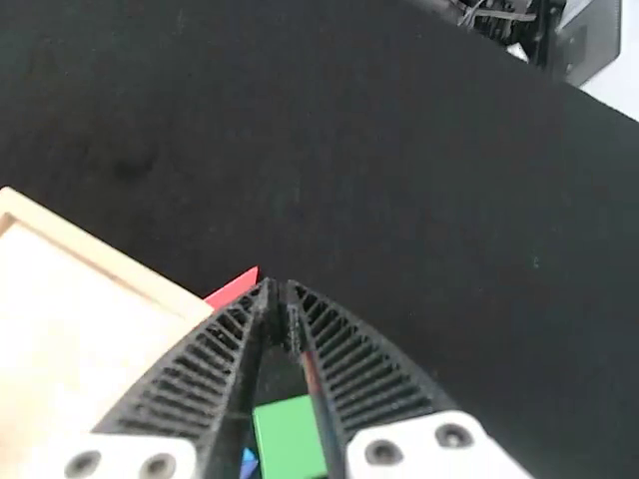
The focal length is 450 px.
pixel (549, 16) depth value - 116 centimeters.
pixel (31, 336) depth value - 20 centimeters.
pixel (153, 213) depth value - 24 centimeters.
pixel (234, 329) depth value - 11 centimeters.
pixel (360, 347) depth value - 10 centimeters.
pixel (170, 167) depth value - 25 centimeters.
viewer distance to pixel (619, 176) - 34 centimeters.
